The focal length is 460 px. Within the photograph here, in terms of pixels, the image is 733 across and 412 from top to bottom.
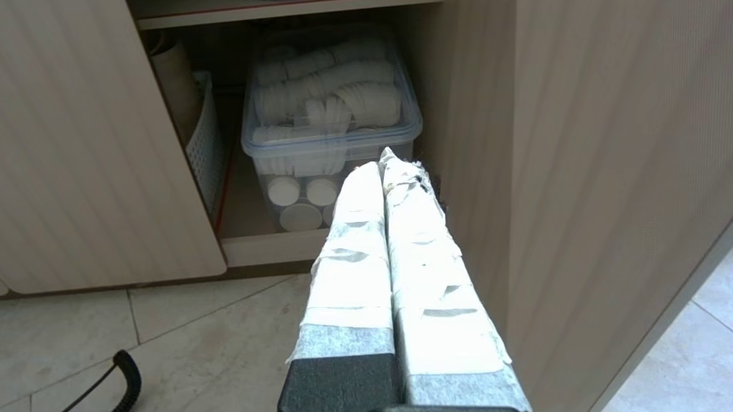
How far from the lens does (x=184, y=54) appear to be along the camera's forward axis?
857mm

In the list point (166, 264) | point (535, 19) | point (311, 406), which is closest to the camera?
point (311, 406)

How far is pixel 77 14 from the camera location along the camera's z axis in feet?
1.65

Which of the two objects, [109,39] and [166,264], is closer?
[109,39]

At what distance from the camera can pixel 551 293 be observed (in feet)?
1.54

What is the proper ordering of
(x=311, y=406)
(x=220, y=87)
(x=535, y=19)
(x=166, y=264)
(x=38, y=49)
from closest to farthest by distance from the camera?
(x=311, y=406) < (x=535, y=19) < (x=38, y=49) < (x=166, y=264) < (x=220, y=87)

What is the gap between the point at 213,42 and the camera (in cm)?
110.9

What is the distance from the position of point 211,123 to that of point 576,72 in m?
0.73

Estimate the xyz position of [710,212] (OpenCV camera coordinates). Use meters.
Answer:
(0.193, 0.003, 0.264)

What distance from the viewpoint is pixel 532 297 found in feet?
1.69

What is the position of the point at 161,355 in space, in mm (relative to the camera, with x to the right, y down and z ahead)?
(-367, 267, 799)

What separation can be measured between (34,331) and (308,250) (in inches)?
21.45

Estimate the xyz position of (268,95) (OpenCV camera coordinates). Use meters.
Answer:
(-0.192, -0.213, 0.874)

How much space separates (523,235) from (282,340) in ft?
1.61

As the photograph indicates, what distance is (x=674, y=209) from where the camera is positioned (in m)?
0.29

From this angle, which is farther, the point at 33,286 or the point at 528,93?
the point at 33,286

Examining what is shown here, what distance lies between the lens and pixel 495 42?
494 millimetres

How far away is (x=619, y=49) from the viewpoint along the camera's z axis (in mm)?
313

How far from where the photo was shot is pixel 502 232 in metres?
0.56

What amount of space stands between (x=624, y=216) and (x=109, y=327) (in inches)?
34.17

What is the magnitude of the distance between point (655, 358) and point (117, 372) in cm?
92.0

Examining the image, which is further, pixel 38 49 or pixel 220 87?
pixel 220 87

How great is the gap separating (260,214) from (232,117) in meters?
0.34
